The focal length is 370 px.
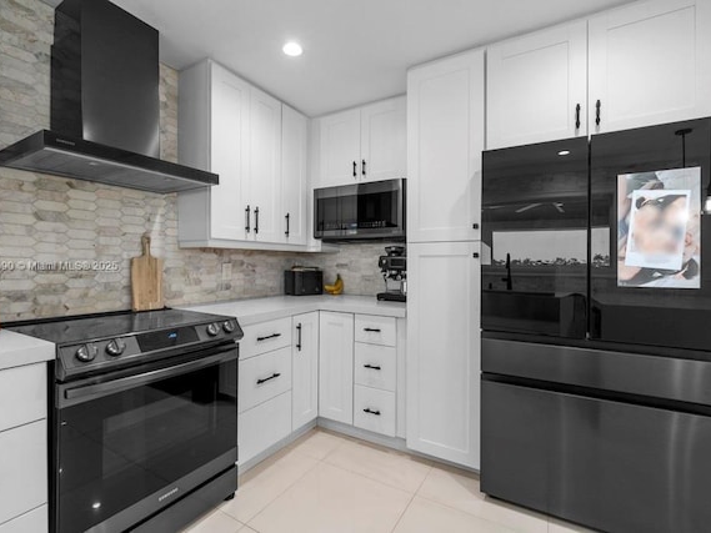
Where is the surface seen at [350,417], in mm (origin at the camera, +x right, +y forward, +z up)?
(-36, 2635, -1072)

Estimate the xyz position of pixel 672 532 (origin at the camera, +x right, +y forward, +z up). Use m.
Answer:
(1.36, 1.59, -1.14)

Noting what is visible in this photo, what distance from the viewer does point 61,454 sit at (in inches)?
52.2

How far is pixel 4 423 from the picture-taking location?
1.24 m

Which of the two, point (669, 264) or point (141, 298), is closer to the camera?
point (669, 264)

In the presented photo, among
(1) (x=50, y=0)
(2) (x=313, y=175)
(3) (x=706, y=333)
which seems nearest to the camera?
(3) (x=706, y=333)

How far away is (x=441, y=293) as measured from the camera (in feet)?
7.38

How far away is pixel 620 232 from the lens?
168cm

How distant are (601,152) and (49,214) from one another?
270 cm

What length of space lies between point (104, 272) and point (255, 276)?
120cm

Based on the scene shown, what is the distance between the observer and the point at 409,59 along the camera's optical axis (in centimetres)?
234

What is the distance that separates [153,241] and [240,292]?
2.69 ft

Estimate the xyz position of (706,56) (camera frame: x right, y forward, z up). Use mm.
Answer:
(1547, 1641, 925)

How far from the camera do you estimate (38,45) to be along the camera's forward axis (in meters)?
1.84

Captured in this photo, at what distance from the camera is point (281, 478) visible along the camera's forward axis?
2.20m

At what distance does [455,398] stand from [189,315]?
1.61 m

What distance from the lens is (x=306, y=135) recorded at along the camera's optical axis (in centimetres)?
323

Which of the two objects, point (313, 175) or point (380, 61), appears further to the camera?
point (313, 175)

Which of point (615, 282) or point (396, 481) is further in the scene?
point (396, 481)

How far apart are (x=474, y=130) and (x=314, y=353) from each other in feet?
6.02

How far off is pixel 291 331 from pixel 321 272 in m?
1.01

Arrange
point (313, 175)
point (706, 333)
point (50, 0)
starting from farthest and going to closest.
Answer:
point (313, 175)
point (50, 0)
point (706, 333)

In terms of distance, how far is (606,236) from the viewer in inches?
67.1
